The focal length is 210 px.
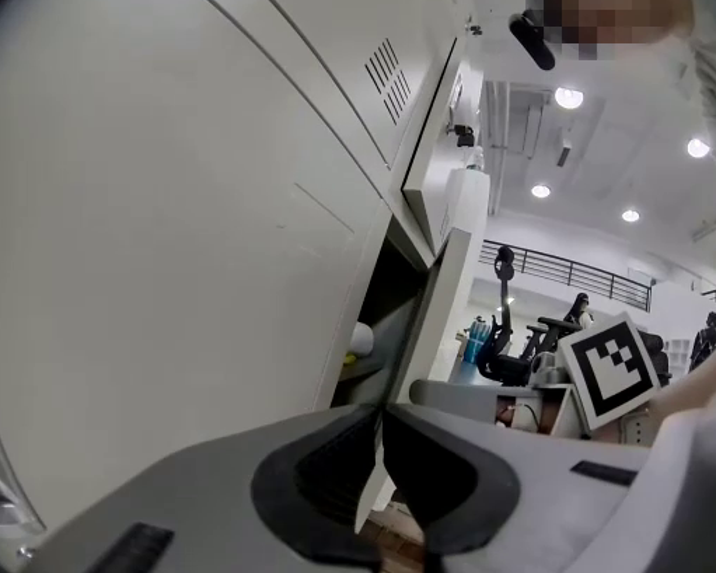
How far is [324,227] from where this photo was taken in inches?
5.63

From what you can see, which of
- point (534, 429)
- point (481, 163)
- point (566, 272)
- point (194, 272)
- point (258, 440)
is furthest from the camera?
point (566, 272)

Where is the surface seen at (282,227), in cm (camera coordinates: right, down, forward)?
(-4.3, -3.3, 11.6)

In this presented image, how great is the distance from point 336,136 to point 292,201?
58 millimetres

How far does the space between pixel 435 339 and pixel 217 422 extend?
0.600 feet

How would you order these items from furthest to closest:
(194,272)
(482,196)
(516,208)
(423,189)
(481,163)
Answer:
(516,208)
(481,163)
(482,196)
(423,189)
(194,272)

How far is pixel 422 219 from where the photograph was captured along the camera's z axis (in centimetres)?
27.3

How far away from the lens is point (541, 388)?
108 mm

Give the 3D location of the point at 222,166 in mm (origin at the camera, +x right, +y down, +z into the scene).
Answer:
(-61, -53, 80)

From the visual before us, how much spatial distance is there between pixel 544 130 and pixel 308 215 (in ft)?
19.14

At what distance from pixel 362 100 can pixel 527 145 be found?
597.2 centimetres

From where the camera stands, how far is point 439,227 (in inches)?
13.92

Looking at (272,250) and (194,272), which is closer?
(194,272)

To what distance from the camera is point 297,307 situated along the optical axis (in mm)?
139

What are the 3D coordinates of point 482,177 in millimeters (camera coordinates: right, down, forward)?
(351, -321, 512)

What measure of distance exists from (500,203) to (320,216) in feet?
24.42

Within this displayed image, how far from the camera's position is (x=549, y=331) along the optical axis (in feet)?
2.68

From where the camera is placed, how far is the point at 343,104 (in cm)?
12.3

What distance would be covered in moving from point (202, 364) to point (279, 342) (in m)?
0.05

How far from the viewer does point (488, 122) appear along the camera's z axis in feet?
11.16

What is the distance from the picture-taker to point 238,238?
9.6 centimetres

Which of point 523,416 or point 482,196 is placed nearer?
point 523,416

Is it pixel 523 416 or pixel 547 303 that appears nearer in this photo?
pixel 523 416
